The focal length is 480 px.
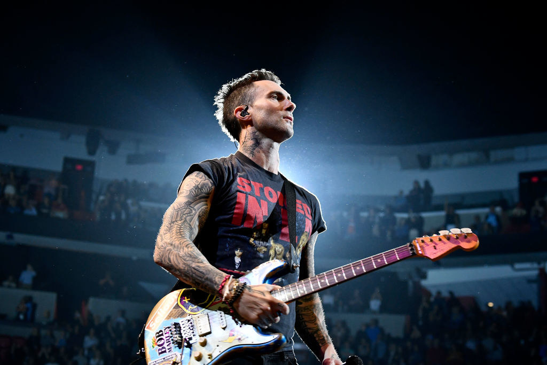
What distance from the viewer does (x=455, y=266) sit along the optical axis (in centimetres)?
1495

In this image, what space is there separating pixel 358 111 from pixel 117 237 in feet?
24.3

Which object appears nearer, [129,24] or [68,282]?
[129,24]

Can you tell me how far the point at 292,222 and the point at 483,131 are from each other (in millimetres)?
12139

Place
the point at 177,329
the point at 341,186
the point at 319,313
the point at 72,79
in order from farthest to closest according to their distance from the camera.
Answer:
the point at 341,186, the point at 72,79, the point at 319,313, the point at 177,329

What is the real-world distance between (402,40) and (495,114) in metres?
4.70

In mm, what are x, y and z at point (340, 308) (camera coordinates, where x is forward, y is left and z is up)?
(12727, -1777, -3369)

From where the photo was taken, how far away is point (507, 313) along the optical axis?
10820mm

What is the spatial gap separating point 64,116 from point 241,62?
6324 millimetres

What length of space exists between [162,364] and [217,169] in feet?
3.36

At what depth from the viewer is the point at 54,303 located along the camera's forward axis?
12367 millimetres

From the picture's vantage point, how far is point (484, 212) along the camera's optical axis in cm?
1471

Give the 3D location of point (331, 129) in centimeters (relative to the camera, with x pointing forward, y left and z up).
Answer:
(908, -111, 102)

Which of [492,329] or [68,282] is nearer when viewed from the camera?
[492,329]

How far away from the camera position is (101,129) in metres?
13.6

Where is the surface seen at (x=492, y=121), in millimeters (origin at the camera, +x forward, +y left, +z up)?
(12539, -5759, 1603)

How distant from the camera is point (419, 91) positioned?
397 inches

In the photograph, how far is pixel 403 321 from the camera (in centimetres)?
1241

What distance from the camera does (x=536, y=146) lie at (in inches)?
577

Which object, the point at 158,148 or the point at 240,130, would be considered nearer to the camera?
the point at 240,130

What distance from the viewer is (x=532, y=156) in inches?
581

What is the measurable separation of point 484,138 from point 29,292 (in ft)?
44.2

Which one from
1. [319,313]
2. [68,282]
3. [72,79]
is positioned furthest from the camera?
[68,282]
